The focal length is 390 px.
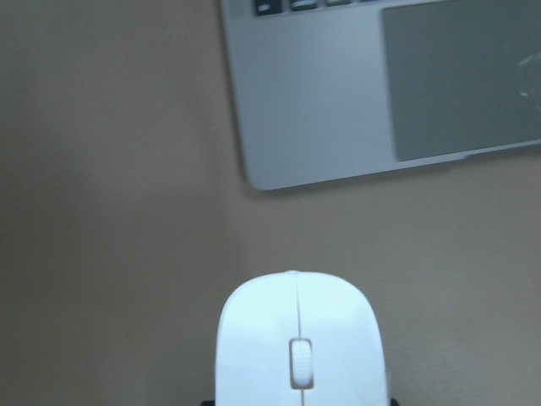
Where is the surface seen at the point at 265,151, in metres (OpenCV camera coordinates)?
(-0.003, -0.032, 0.235)

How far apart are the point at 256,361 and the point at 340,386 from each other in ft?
0.09

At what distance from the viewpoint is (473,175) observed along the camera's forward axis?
0.25 m

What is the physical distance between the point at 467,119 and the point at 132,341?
0.807ft

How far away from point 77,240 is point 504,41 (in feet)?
0.94

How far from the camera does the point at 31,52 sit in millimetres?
226

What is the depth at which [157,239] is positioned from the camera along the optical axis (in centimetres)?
23.6

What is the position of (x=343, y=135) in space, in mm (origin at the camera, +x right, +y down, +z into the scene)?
(44, -42, 238)

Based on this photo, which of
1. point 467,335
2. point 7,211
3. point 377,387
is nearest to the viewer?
point 377,387

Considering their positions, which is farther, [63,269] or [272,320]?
[63,269]

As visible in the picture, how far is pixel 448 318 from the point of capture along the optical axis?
0.25 metres

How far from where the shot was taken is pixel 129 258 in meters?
0.23

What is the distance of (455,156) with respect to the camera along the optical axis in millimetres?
244

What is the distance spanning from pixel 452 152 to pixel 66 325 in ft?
0.84

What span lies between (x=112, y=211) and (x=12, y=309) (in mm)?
83

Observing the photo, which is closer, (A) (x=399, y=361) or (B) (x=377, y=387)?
(B) (x=377, y=387)

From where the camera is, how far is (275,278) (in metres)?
0.14

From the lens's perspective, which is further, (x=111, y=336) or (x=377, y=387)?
(x=111, y=336)

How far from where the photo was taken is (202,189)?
0.779 ft

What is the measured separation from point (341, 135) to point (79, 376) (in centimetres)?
21.5

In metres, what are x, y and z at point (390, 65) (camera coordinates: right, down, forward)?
(0.073, -0.084, 0.238)

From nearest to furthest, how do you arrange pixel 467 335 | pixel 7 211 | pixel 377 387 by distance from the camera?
1. pixel 377 387
2. pixel 7 211
3. pixel 467 335

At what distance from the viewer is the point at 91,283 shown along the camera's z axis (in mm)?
234
